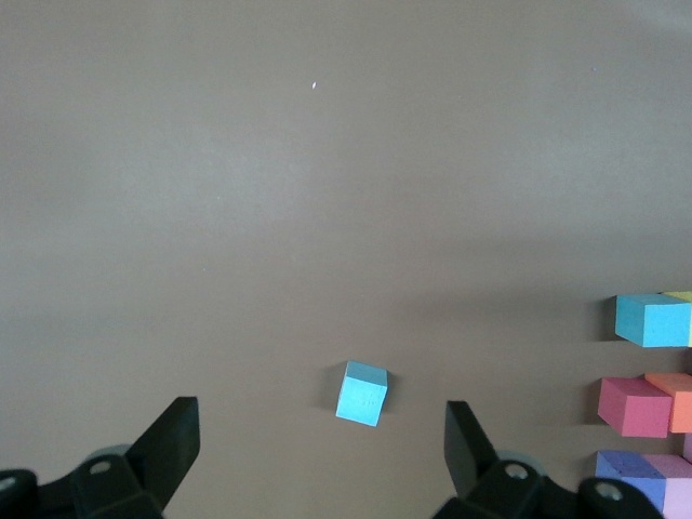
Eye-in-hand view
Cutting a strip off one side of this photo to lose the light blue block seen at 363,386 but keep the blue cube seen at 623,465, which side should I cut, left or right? Left
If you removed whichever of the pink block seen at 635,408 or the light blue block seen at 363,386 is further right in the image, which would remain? The light blue block
